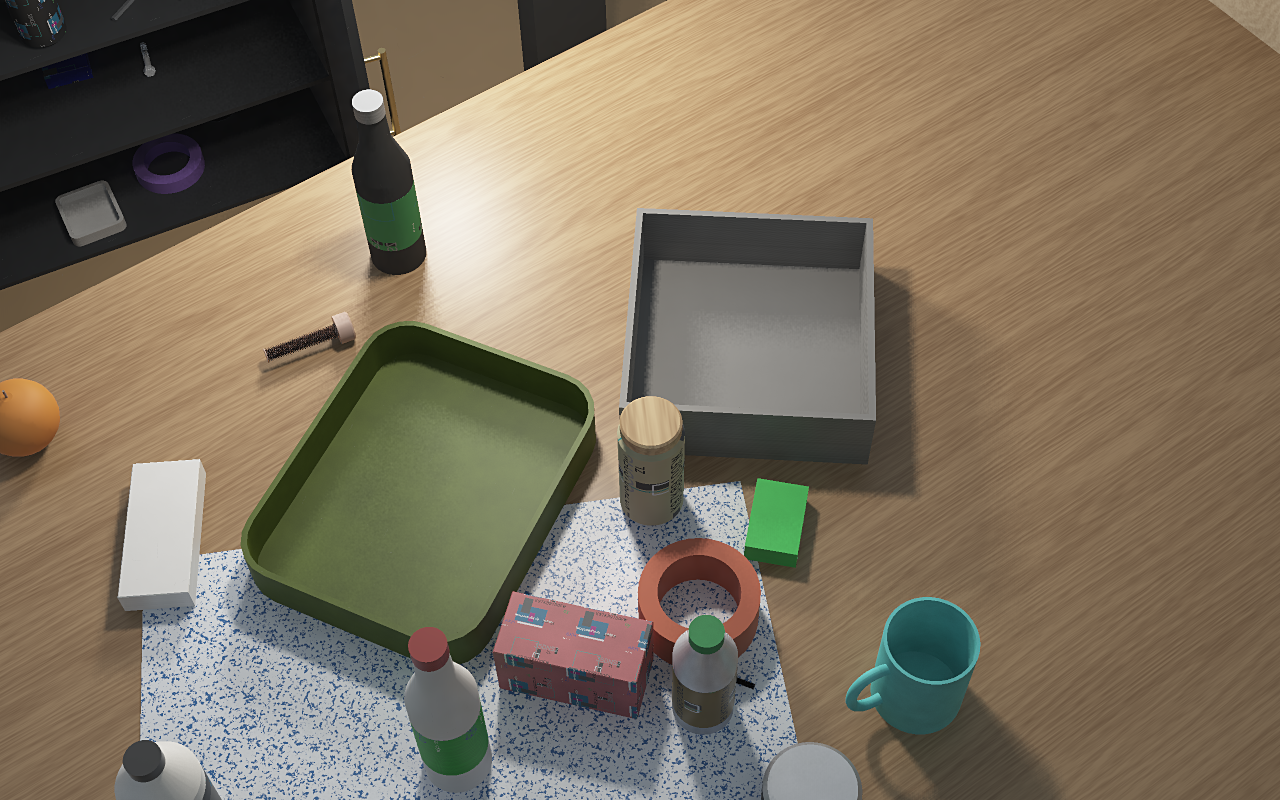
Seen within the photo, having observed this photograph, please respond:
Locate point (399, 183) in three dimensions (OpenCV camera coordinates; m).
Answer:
(-0.242, -0.217, 1.664)

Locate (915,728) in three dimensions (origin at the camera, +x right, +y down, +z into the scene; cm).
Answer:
(24.3, 29.0, 146.2)

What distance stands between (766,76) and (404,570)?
29.53 inches

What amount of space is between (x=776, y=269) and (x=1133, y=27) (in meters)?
0.575

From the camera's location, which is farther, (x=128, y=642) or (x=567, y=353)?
(x=567, y=353)

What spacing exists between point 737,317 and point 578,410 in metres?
0.203

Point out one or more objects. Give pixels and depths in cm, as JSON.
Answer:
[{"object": "jar", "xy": [651, 460], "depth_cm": 149.2}, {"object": "bolt", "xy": [320, 336], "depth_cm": 170.2}]

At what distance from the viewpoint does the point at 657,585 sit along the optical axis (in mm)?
1503

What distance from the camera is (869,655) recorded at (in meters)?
1.515

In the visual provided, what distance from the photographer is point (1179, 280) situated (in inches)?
69.16

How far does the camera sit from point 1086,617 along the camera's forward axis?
1.535m

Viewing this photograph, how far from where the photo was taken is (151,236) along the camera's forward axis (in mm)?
2718

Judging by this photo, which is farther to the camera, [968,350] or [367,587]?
[968,350]

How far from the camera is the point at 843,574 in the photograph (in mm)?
1563

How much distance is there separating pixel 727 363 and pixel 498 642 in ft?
1.364

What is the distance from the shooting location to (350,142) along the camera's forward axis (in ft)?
8.813

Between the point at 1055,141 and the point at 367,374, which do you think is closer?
the point at 367,374

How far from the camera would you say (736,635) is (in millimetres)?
1474
